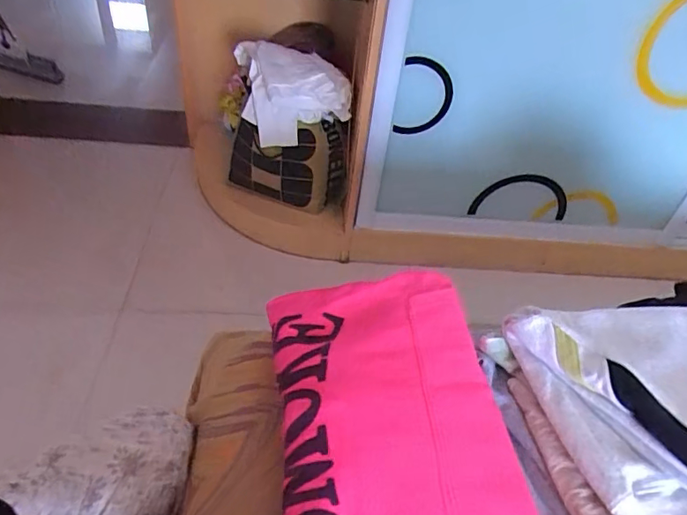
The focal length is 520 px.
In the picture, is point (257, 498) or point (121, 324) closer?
point (257, 498)

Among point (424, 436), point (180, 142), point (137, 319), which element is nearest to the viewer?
point (424, 436)

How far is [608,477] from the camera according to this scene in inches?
19.18

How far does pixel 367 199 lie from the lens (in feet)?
4.909

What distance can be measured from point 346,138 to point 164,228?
25.78 inches

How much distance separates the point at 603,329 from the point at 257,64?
3.315 ft

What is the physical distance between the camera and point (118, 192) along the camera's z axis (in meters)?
1.846

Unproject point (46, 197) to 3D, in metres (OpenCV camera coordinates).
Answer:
(-1.075, -0.215, 1.896)

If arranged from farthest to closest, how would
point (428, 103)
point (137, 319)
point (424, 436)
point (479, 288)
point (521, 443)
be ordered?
point (479, 288)
point (137, 319)
point (428, 103)
point (521, 443)
point (424, 436)

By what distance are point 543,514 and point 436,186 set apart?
41.24 inches

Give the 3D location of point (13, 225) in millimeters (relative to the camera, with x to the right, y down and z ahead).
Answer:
(-1146, -112, 1821)

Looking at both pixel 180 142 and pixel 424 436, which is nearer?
pixel 424 436

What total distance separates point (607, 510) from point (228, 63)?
1487mm

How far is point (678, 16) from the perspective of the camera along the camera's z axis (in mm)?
1140

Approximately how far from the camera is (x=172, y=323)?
143.7 centimetres

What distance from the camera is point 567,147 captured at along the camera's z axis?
1.449m

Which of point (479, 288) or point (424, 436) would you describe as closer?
point (424, 436)

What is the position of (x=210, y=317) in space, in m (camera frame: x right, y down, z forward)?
(-0.362, 0.162, 1.424)

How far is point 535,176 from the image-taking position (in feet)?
4.802

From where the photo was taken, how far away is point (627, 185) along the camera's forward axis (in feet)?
4.921

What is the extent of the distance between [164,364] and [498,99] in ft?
3.686

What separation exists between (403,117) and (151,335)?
0.896 meters

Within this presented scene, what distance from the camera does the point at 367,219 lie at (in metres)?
1.521
